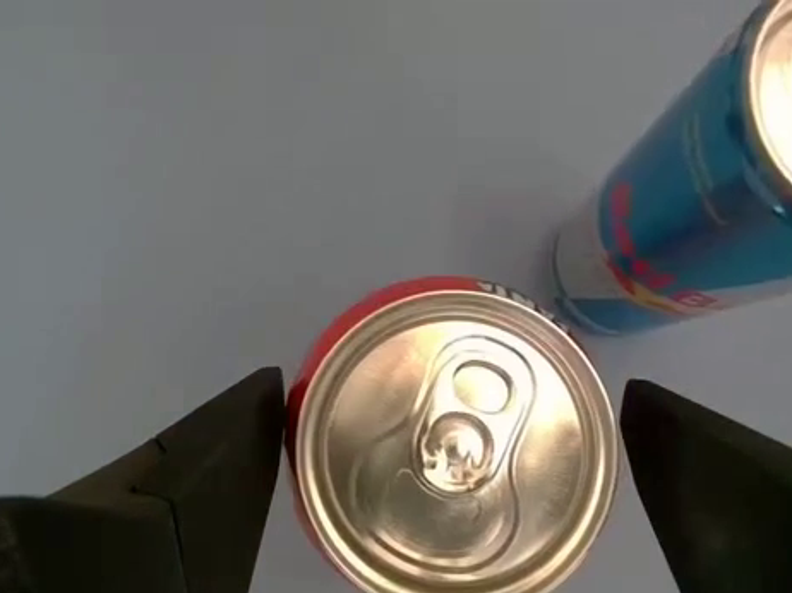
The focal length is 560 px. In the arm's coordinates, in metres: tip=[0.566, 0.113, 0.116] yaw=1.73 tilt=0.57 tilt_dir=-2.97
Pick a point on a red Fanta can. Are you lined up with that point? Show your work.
Red Fanta can: pixel (448, 441)
Spot straight below the gripper: (460, 406)
Gap right in the picture: about -0.003 m
Gap up in the picture: about -0.007 m
Picture right, in the arm's axes = (cos(yaw), sin(yaw)) = (cos(1.73), sin(1.73)) = (-0.159, 0.987)
Picture up, in the arm's axes = (-sin(yaw), cos(yaw)) = (-0.987, -0.159)
Move = gap right * picture right + gap up * picture up = -0.003 * (-0.159, 0.987) + (-0.007) * (-0.987, -0.159) = (0.007, -0.002) m
New position = tip + move = (0.566, 0.113) + (0.007, -0.002) = (0.573, 0.111) m
Length of the move = sqrt(0.007^2 + (-0.002)^2) = 0.007 m
Lined up (within 0.02 m)? 0.007 < 0.02, so yes
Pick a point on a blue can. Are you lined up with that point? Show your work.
Blue can: pixel (789, 146)
Spot straight below the gripper: (460, 406)
Gap right in the picture: about 0.057 m
Gap up in the picture: about 0.045 m
Picture right, in the arm's axes = (cos(yaw), sin(yaw)) = (cos(1.73), sin(1.73)) = (-0.159, 0.987)
Picture up, in the arm's axes = (-sin(yaw), cos(yaw)) = (-0.987, -0.159)
Move = gap right * picture right + gap up * picture up = 0.057 * (-0.159, 0.987) + 0.045 * (-0.987, -0.159) = (-0.053, 0.049) m
New position = tip + move = (0.566, 0.113) + (-0.053, 0.049) = (0.513, 0.162) m
Length of the move = sqrt((-0.053)^2 + 0.049^2) = 0.072 m
Lined up (within 0.02 m)? 0.072 >= 0.02, so no
